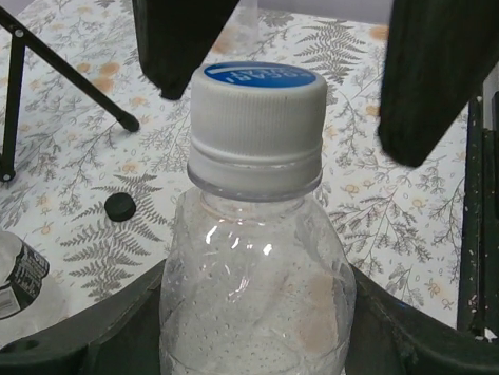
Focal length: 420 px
1. In a mirrored copy of this image, which would be further right, the black cap seen at x=119, y=205 or the small bottle seen at x=257, y=289?
A: the black cap
B: the small bottle
A
2. Which of the small bottle seen at x=257, y=289 or the white bottle cap seen at x=257, y=113 leaves more empty space between itself and the bottom of the image?
A: the white bottle cap
B: the small bottle
A
3. Would the black cap seen at x=119, y=205 have to move rightward in the picture to reach its centre?
A: yes
B: no
A
4. With y pointing up, when moving the mouse from the small bottle seen at x=257, y=289 to the black cap seen at x=119, y=205, is the vertical offset positive or negative?
A: positive
B: negative
A
